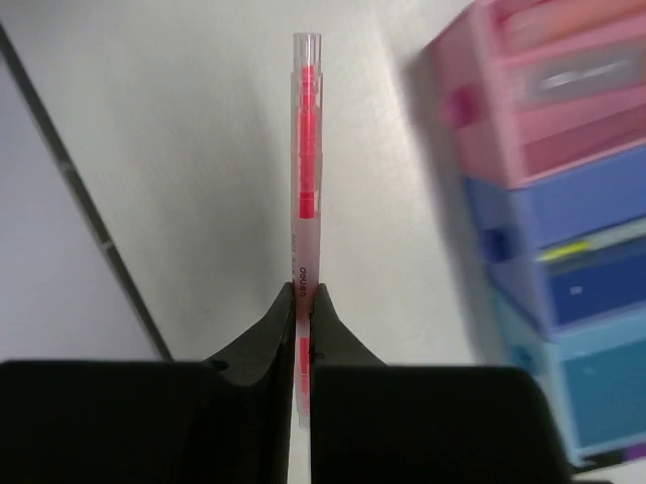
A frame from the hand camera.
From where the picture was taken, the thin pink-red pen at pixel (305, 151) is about 12.3 centimeters away.
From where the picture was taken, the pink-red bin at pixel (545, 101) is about 20.8 centimeters away.
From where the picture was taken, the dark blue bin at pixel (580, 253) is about 23.8 centimeters away.
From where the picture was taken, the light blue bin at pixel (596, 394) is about 23.3 centimeters away.
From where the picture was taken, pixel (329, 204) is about 24.1 centimeters away.
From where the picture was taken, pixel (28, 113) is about 22.6 centimeters away.
